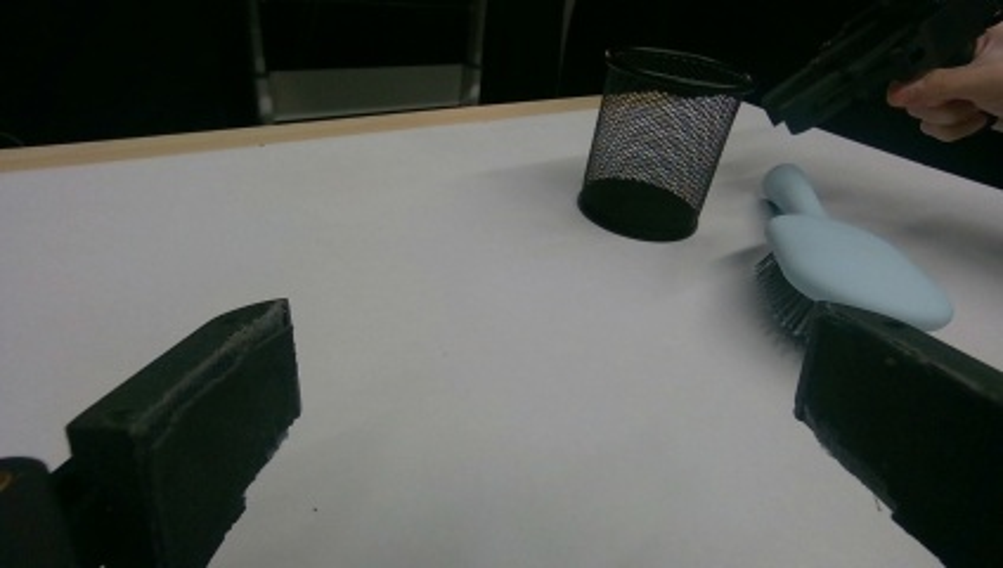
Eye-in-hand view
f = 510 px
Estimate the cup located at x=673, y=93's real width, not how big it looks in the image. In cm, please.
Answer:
Approximately 7 cm.
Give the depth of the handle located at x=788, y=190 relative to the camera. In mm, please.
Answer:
Its depth is about 356 mm.
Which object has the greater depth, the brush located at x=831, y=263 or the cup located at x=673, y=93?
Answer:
The farther one is the cup.
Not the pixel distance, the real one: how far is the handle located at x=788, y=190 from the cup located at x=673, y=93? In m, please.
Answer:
Approximately 0.14 m.
